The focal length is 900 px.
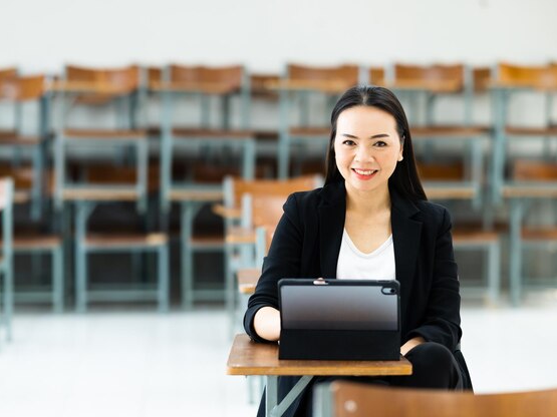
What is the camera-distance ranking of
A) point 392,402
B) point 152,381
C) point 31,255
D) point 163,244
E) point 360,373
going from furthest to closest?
point 31,255, point 163,244, point 152,381, point 360,373, point 392,402

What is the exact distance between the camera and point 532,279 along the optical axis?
7.48 metres

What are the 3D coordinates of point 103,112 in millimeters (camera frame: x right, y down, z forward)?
(-1414, -776, 7253)

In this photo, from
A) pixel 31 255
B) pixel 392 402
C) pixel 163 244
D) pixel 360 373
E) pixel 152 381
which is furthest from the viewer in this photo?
pixel 31 255

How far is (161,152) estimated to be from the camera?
7.17 meters

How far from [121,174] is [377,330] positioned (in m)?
5.02

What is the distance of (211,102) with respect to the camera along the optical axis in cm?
734

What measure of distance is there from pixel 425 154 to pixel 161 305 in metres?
2.58

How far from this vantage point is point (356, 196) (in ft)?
6.85

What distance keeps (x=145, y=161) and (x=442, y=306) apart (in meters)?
4.18

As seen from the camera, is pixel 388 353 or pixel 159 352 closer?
pixel 388 353

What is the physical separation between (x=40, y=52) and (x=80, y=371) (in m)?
3.62

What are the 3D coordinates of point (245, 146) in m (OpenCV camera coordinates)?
(-0.23, -0.43, 6.24)

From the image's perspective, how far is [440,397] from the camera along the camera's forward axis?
1144 mm

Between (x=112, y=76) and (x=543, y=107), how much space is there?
3609 mm

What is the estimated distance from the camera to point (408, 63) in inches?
294

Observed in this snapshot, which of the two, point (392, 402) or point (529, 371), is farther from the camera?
point (529, 371)

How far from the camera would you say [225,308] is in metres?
6.35

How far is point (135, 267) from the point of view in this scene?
7081mm

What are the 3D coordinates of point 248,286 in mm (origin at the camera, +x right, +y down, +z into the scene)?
(-89, 230, 2657)

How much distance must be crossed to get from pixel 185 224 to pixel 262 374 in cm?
466

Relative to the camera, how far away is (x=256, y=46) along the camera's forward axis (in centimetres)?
744
